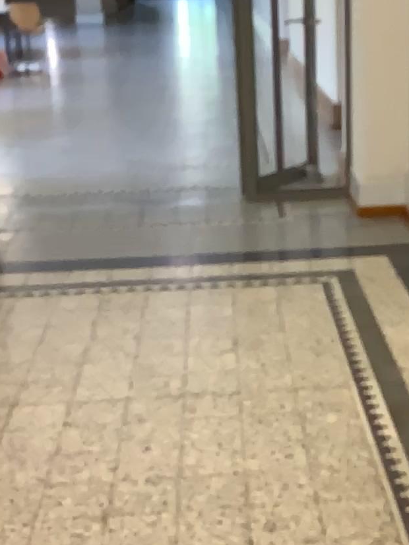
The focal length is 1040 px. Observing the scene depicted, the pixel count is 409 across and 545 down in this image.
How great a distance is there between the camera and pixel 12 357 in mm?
4185

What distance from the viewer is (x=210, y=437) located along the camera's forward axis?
11.2 feet

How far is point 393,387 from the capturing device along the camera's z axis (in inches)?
146

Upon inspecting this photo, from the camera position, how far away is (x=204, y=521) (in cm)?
292

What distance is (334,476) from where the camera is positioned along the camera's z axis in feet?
10.2

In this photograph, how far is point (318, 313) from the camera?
4.45 meters
